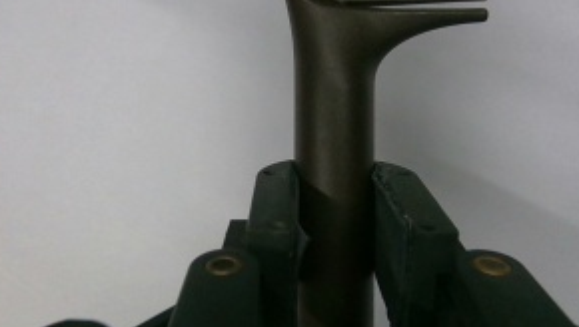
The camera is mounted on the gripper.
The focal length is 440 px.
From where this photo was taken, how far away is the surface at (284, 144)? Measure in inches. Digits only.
6.3
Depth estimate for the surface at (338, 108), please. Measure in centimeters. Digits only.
7.9
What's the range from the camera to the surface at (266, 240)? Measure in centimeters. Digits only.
6.5
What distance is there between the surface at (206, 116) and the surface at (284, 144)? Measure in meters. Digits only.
0.033
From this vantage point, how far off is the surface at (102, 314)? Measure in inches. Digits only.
6.2
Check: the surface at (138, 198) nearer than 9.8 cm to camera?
No.
